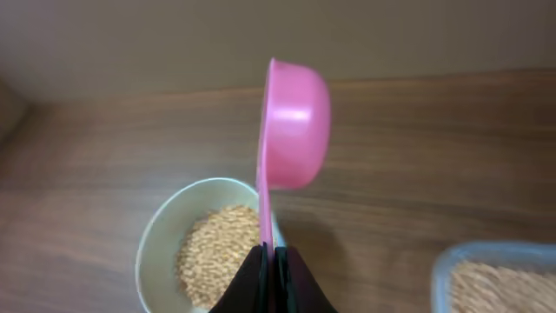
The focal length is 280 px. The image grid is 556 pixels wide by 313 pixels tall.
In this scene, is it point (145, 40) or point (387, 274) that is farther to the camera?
point (145, 40)

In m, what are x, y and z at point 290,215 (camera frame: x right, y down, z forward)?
(0.022, 0.085, 0.405)

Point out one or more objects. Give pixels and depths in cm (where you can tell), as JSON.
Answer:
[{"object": "pink scoop", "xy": [295, 122]}, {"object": "tub", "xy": [452, 260], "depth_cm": 25.6}]

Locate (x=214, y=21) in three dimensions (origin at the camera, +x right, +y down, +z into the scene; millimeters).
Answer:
(-99, -218, 454)

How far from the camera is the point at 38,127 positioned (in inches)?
29.50

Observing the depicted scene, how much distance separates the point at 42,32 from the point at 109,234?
0.423 meters

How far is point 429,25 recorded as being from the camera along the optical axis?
0.391 meters

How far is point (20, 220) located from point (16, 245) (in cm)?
6.0

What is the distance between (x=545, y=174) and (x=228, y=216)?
0.389 metres

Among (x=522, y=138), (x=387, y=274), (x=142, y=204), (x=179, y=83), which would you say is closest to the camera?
(x=387, y=274)

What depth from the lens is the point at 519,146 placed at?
0.360m

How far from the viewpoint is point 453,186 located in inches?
14.14

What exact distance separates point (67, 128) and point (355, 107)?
69.9 centimetres

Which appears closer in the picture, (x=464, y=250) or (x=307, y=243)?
(x=464, y=250)

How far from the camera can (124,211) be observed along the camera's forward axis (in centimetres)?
50.2

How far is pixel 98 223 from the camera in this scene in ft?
1.658

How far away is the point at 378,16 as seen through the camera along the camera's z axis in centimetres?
39.6

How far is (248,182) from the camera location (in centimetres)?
45.6
